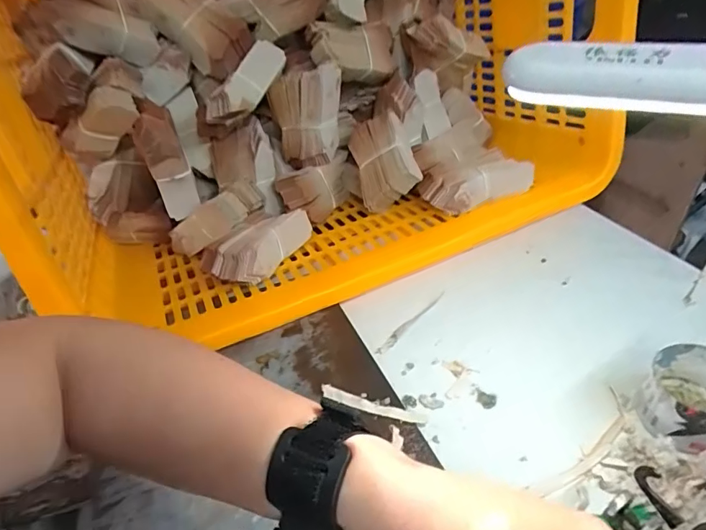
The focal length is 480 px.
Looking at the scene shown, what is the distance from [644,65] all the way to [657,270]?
1.453ft

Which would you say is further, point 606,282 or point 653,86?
point 606,282

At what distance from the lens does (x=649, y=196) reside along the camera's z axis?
141.4 cm

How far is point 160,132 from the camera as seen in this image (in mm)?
488

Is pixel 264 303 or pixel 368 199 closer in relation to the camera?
pixel 264 303

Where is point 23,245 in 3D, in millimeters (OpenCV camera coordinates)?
(-241, -14, 348)

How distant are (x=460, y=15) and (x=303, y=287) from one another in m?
0.494

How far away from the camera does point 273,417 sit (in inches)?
8.81

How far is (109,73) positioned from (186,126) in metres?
0.102

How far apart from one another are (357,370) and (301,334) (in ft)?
0.229

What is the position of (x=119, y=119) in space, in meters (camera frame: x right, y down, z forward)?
(-0.241, -0.151, 0.494)

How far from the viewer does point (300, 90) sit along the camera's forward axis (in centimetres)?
55.5

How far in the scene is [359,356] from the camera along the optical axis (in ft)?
1.491

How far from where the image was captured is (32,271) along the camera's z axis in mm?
354

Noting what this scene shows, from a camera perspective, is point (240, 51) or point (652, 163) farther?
point (652, 163)

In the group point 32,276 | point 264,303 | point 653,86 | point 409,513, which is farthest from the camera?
point 264,303

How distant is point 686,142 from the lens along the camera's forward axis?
1266 millimetres

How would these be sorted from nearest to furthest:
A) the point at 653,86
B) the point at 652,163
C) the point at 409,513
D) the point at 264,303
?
the point at 653,86 < the point at 409,513 < the point at 264,303 < the point at 652,163

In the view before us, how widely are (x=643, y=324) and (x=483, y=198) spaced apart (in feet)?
0.679

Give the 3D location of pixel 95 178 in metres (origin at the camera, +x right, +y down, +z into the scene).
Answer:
(-0.300, -0.101, 0.555)

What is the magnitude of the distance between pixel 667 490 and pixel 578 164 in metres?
0.375

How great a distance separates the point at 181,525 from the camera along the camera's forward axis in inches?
13.89

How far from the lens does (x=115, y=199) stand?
565mm
